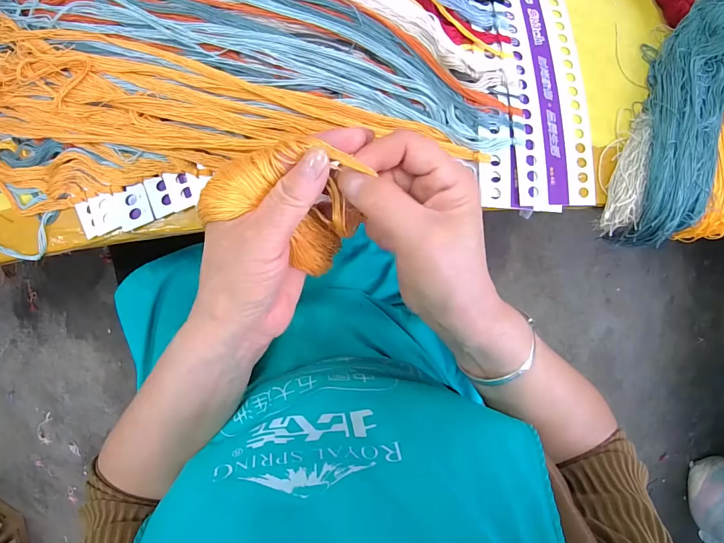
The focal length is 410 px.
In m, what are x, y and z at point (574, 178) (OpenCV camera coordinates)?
(0.191, -0.083, 0.327)

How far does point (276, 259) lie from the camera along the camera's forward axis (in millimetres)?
215

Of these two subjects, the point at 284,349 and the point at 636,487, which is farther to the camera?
the point at 284,349

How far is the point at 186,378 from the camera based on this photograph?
23.2 centimetres

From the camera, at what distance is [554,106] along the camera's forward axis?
31.5cm

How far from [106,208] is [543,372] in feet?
1.26

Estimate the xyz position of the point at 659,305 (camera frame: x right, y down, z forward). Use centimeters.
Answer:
(93.7, 9.6, 103.8)

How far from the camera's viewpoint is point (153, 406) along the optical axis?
0.24 meters

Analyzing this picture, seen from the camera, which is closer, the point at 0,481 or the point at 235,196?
the point at 235,196

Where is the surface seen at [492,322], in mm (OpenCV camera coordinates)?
(80, 30, 241)

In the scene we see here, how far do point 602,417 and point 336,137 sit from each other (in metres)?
0.29

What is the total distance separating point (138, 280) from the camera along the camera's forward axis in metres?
0.47

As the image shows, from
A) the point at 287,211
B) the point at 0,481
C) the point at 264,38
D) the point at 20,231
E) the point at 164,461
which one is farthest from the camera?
the point at 0,481

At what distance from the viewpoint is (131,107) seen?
283 millimetres

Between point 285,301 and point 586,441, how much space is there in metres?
0.26

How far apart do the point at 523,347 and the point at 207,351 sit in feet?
0.66

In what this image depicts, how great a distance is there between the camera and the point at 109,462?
254mm

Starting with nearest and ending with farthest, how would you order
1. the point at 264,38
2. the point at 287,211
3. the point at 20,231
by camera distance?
the point at 287,211 → the point at 264,38 → the point at 20,231

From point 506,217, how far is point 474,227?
2.776ft

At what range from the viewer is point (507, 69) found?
0.989 feet

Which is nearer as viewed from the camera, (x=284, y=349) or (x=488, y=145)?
(x=488, y=145)

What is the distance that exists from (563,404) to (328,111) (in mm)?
280

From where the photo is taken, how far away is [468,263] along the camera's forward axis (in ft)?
0.73
